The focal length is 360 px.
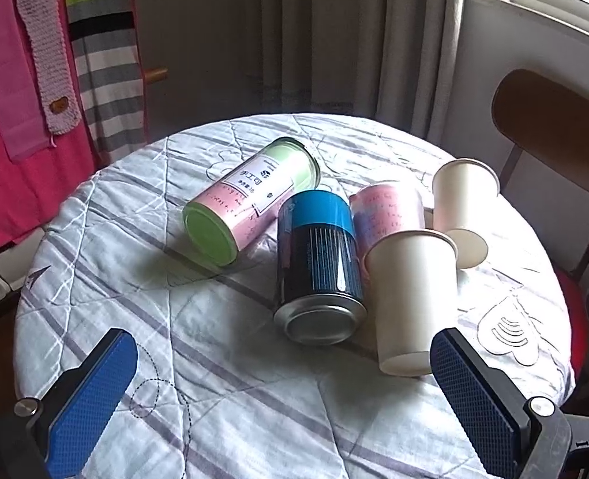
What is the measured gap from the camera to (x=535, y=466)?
0.047m

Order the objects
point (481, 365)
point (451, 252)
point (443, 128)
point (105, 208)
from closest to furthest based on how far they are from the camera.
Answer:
point (481, 365) < point (451, 252) < point (105, 208) < point (443, 128)

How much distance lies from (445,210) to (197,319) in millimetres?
228

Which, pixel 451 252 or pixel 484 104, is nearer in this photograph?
pixel 451 252

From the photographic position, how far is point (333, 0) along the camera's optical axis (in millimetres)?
876

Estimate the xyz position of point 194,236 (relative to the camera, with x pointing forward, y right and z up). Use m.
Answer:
(0.303, -0.088, 0.003)

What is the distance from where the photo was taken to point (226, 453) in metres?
0.191

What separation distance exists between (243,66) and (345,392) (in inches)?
57.24

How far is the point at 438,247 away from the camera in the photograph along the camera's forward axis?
0.757 feet

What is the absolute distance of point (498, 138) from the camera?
30.49 inches

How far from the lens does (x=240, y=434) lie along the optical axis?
0.202m

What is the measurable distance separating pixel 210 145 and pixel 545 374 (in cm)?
46.3

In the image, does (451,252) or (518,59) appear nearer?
(451,252)

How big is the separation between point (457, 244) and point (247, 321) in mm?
183

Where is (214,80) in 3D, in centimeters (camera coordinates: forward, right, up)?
(136.3, -33.1, 66.8)

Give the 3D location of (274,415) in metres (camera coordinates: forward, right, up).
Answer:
(0.213, -0.012, -0.115)

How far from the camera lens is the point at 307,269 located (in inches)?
9.18

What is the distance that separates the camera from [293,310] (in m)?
0.226

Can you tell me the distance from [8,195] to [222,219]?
961mm

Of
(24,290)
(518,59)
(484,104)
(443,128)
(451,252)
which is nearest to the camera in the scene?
(451,252)

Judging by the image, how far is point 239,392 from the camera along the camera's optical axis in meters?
0.225

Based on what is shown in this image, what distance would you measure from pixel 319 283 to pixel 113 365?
0.491 feet

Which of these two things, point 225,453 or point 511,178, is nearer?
point 225,453
